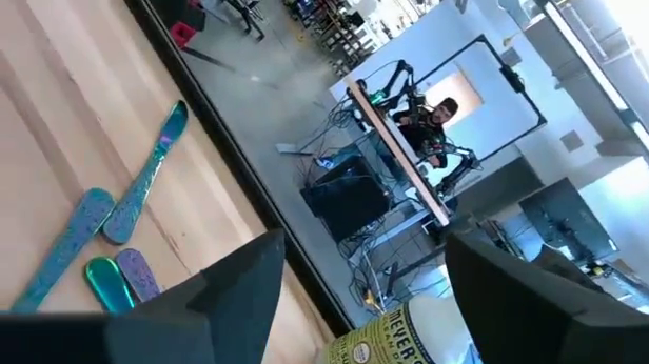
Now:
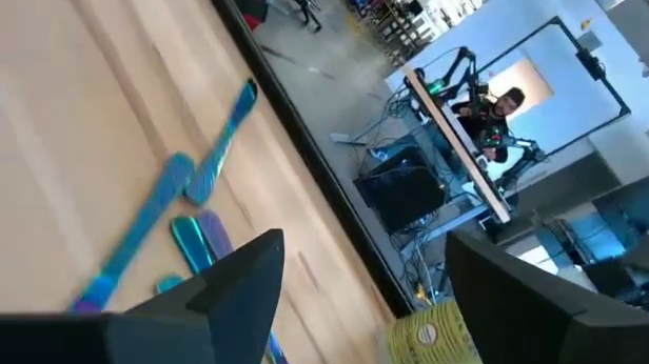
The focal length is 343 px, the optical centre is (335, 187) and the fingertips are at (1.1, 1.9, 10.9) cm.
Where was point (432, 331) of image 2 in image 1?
[366, 350]
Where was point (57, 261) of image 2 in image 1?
out of view
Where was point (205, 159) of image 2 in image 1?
[127, 193]
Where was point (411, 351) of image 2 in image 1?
out of view
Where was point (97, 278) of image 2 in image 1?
out of view
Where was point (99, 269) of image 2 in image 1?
out of view
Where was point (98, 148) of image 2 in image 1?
out of view
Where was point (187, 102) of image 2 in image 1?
[105, 129]
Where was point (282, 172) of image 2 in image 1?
[214, 194]
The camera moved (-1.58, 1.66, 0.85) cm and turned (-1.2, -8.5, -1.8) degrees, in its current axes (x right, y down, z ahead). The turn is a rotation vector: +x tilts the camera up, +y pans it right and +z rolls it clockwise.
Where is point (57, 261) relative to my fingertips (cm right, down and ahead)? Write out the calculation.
In image 1: out of view, so can't triangulate
Estimated depth ≈ 15.9 cm
Right of the camera ≈ -13.1 cm
Down from the camera ≈ 3.5 cm
Offset = (right, down, depth) - fingertips = (-13.1, 3.5, 15.9) - (1.1, 1.9, 10.9) = (-14.2, 1.6, 5.0) cm
Between the fingers? no
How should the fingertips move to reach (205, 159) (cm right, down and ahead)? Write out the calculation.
In image 1: (127, 193)
Lens distortion: small
Corrected for the turn = (127, 193) rotated by (1.2, 8.5, 1.8) degrees = (191, 180)
Shift in y = 180 - 159 = 21 px
Pixels from centre = 180 - 187 = -7 px
Depth = (focal length * move down - pixels from centre * move ahead) / shift = (343 * 1.66 - (-7) * 0.85) / 21 = (569.38 - (-5.95)) / 21 = 575.33 / 21 = 27.4 cm
Right of the camera = (x - centre x) * depth / focal length = (205 - 335) * 27.4 / 343 = -10.4 cm
Down from the camera = (y - centre y) * depth / focal length = (159 - 187) * 27.4 / 343 = -2.2 cm
Offset = (right, down, depth) - fingertips = (-10.4, -2.2, 27.4) - (1.1, 1.9, 10.9) = (-11.5, -4.1, 16.5) cm
Between the fingers? no
